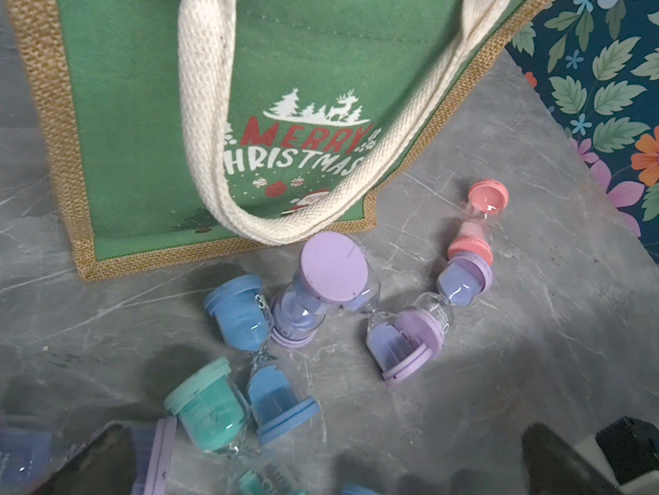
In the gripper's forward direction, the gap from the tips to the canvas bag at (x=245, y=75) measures 12.0 cm.
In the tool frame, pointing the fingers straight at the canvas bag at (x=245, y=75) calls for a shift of 3.9 cm left and 6.2 cm up.
